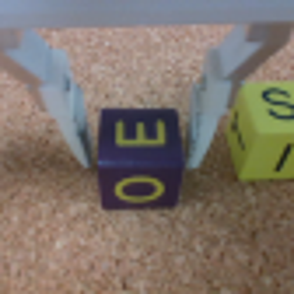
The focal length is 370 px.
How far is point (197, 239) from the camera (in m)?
0.16
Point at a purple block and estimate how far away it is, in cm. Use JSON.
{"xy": [141, 162], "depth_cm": 14.8}
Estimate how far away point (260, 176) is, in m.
0.18
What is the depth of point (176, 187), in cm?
15.8
